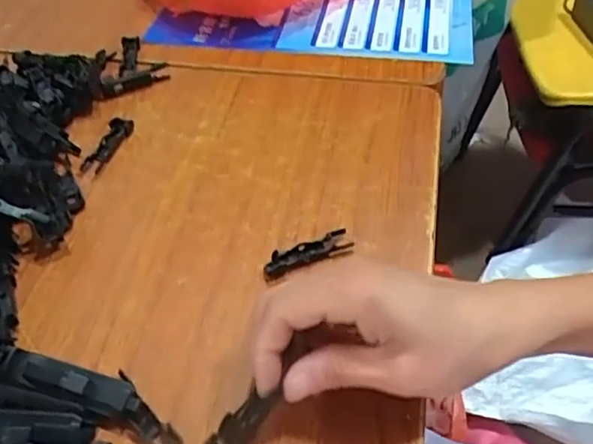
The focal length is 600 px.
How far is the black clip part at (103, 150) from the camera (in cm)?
43.0
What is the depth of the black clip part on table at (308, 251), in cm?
35.4
